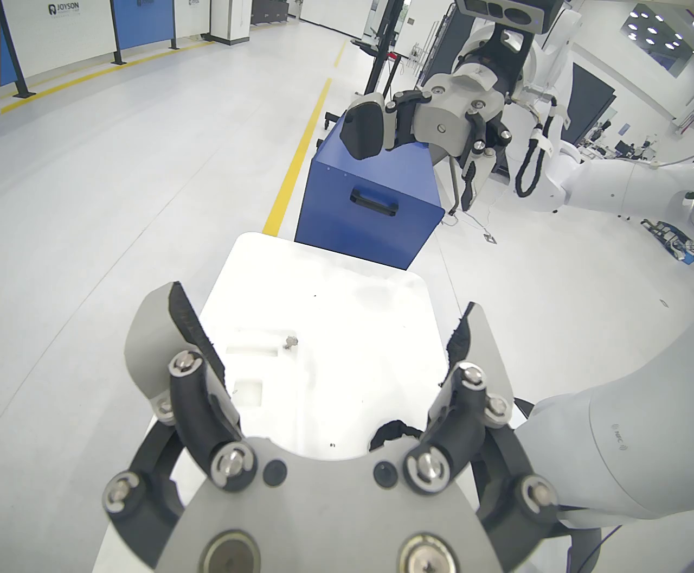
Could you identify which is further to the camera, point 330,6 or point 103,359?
point 330,6

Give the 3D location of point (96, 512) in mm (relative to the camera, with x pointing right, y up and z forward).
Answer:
(-716, -673, 700)

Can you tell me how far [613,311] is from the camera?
2.382 metres

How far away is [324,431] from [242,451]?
1.522 feet

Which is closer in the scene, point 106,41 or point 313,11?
point 106,41

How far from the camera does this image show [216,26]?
4.349 metres

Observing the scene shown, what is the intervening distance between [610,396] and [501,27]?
1.796 feet

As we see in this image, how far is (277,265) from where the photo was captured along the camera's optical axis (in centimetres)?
71.0

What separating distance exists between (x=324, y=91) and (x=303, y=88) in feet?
1.159

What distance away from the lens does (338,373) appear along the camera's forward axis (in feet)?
1.824

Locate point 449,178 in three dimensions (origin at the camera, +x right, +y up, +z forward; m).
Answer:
(1.502, 1.436, 3.269)

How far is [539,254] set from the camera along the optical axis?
2.661 m

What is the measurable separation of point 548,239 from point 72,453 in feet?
13.967

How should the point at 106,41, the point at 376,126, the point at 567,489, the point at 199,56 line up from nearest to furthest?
1. the point at 376,126
2. the point at 567,489
3. the point at 106,41
4. the point at 199,56

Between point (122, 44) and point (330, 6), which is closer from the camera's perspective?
point (122, 44)

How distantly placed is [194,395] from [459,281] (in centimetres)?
215.5

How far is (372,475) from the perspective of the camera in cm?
6.1

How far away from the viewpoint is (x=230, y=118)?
259.0cm

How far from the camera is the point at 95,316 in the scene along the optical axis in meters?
1.058

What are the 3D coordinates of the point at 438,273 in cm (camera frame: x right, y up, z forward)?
(80.6, 13.1, 195.7)

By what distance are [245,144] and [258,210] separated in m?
0.971

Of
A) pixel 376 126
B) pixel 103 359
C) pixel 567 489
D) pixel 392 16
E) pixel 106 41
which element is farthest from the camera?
pixel 106 41

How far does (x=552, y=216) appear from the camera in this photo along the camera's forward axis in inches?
139.72
